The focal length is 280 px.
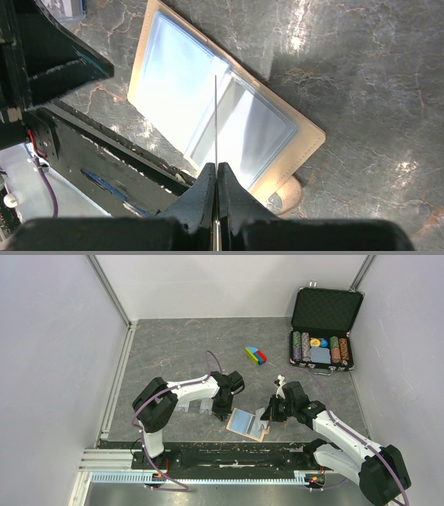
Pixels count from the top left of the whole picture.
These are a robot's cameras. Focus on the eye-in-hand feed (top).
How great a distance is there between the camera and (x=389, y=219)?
0.164m

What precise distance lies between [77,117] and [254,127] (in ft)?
0.909

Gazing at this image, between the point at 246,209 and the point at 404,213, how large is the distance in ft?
0.405

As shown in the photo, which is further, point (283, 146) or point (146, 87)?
point (146, 87)

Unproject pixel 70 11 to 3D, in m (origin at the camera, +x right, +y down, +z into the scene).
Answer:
(-0.141, -0.106, 0.258)

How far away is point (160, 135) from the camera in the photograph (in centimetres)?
26.4

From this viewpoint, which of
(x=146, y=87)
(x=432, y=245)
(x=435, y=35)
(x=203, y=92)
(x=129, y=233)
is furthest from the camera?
(x=146, y=87)

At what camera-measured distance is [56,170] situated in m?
0.456

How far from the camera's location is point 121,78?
0.269 meters

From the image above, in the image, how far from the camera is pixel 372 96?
0.145m

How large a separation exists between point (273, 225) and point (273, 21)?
15.0 centimetres

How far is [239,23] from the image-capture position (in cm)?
17.5

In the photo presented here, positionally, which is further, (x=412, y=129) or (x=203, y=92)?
(x=203, y=92)

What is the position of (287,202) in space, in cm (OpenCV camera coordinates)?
(4.7, 5.5, 19.5)

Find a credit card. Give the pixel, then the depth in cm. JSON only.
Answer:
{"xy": [241, 131], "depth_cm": 19.1}

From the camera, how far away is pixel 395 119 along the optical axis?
0.467 ft

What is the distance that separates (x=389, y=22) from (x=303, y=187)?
4.37 inches

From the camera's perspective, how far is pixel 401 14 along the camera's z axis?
0.416 ft
